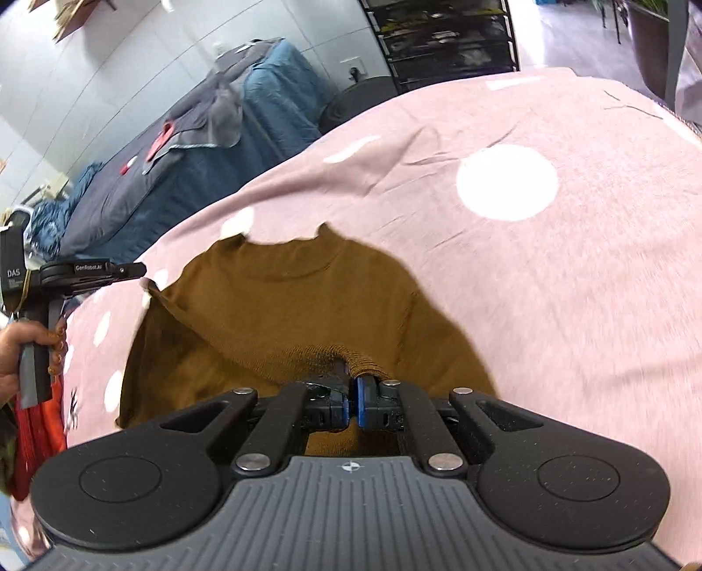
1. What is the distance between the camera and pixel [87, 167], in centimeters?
153.9cm
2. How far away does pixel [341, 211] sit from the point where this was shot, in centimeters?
30.8cm
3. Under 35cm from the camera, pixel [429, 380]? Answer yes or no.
yes
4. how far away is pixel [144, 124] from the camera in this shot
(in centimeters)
134.3cm
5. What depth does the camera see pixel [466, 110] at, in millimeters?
246mm
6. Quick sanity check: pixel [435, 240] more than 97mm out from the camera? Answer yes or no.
yes
